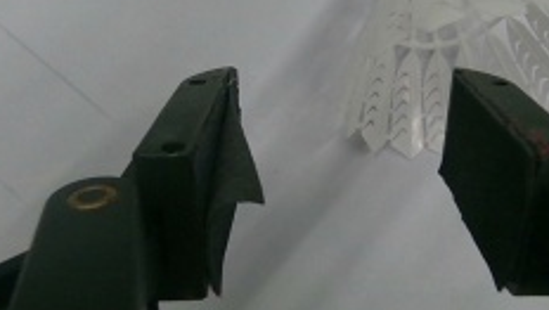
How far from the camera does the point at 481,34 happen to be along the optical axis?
14.4cm

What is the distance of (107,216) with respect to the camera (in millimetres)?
74

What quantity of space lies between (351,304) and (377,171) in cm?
3.8

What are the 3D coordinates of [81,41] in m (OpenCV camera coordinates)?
(-0.054, -0.032, 0.150)

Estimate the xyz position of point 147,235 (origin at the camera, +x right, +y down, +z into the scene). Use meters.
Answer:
(-0.018, 0.012, 0.077)

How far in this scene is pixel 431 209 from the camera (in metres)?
0.146

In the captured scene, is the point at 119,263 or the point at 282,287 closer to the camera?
the point at 119,263

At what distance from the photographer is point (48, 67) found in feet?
0.486

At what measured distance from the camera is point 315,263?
14.1 cm

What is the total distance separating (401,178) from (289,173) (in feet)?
0.106

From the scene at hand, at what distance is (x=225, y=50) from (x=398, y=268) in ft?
0.261

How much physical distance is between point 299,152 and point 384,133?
0.084ft

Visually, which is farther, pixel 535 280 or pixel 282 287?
pixel 282 287

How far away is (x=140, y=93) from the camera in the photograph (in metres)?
0.148

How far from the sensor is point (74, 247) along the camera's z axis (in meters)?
0.068

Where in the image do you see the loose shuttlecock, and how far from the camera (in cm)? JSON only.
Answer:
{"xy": [457, 36], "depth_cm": 15.2}

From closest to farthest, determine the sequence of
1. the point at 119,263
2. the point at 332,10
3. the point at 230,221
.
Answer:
the point at 119,263 → the point at 230,221 → the point at 332,10

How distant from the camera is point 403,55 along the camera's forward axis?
15.4 cm
